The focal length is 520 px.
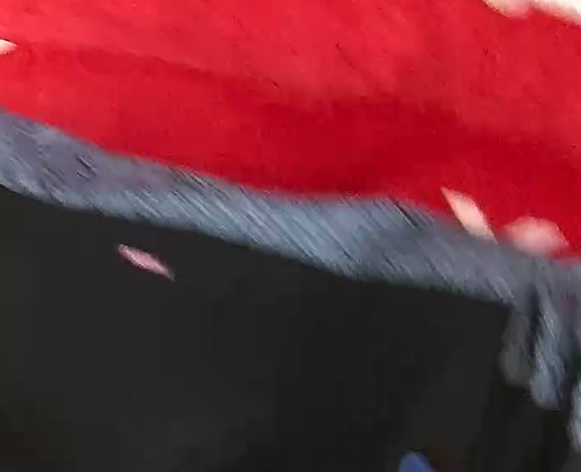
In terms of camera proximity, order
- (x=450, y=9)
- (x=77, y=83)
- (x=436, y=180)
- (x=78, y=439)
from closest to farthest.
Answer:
(x=450, y=9)
(x=78, y=439)
(x=436, y=180)
(x=77, y=83)

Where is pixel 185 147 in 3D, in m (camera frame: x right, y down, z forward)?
(-0.057, -0.050, 0.282)

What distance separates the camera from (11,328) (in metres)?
0.228

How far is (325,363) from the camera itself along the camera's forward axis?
22.3 centimetres

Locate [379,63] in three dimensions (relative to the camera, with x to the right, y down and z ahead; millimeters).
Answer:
(43, -79, 228)

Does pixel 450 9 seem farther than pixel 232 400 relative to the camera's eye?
No

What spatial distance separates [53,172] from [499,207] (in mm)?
230

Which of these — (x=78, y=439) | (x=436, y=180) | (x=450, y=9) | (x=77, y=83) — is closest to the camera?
(x=450, y=9)

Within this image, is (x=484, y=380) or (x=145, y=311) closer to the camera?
(x=484, y=380)

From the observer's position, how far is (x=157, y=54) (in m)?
0.280

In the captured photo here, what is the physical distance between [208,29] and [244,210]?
0.313ft

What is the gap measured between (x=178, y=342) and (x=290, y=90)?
142 millimetres

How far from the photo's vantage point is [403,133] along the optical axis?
259mm

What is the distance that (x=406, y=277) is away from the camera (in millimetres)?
223

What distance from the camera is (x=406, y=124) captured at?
0.255 metres

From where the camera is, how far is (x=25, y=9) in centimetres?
27.1

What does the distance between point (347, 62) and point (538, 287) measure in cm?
13.0

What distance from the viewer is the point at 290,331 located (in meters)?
0.232

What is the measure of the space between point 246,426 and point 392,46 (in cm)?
18.1

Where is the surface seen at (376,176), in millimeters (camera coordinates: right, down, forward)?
(45, -31, 265)

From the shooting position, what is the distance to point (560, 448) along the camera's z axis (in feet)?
0.549

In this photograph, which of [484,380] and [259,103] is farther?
[259,103]

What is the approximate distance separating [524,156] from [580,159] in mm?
30
